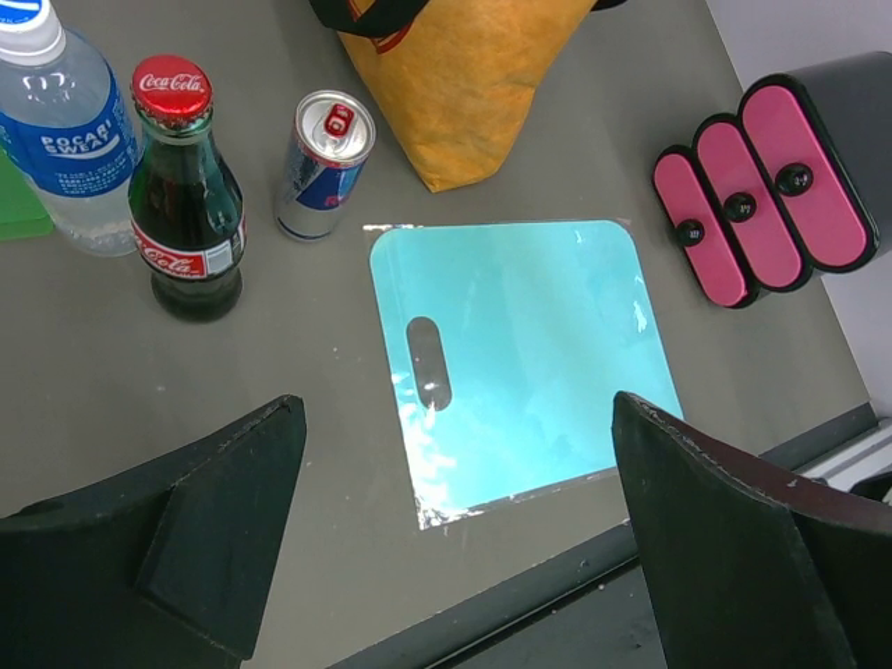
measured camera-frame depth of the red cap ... 19.9 cm
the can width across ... 5.1 cm
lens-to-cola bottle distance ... 24.8 cm
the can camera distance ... 34.6 cm
